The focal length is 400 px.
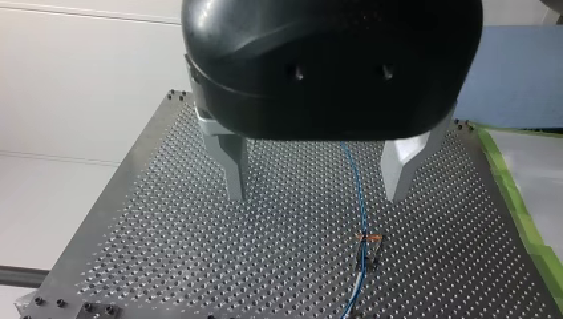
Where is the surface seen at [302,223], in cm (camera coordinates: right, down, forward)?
(2.9, 9.5, 73.7)

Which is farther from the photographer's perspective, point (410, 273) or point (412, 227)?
point (412, 227)

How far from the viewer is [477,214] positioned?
0.796 metres

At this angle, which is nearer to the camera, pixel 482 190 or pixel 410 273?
pixel 410 273

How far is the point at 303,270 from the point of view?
65.2 centimetres

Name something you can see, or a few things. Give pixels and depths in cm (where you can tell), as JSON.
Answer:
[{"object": "orange clip", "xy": [369, 237]}, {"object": "perforated tabletop", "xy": [165, 253], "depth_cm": 65.7}]

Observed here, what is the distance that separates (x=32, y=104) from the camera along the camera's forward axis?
5.652 ft

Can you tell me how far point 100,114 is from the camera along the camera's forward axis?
1735 millimetres

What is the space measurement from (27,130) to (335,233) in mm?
1680

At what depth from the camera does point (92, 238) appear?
670mm

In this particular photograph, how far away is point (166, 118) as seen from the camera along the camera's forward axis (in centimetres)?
98.7

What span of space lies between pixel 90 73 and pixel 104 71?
0.058m

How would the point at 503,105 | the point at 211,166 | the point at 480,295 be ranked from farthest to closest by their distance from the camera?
the point at 503,105 > the point at 211,166 > the point at 480,295

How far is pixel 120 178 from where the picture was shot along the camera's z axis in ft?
2.605

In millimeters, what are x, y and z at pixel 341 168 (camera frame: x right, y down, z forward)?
(122, -9, 881)

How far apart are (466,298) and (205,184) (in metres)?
0.506

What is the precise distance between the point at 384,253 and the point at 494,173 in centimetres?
39.6

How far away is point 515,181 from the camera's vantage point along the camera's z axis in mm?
899
